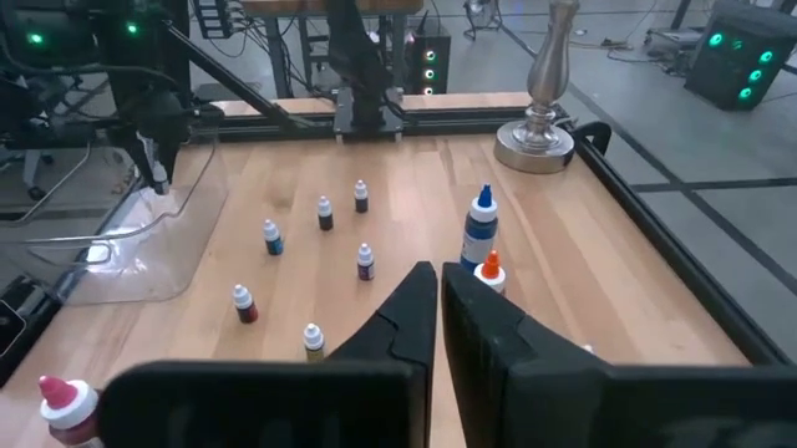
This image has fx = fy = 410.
Q: In a sideways sweep starting at the far right edge of the camera view, does the gripper line up with the small dark bottle seen at (325, 205) before or after its current spot?
A: After
Q: Are both of these false from the camera's view: 'the small blue-tipped bottle seen at (482, 215) is left of the gripper' and 'the gripper is right of the small blue-tipped bottle seen at (482, 215)'?
A: Yes
Q: Starting at the small dark bottle seen at (325, 205) in the picture, which horizontal direction leads away from the small blue-tipped bottle seen at (482, 215), left or right?
A: Left
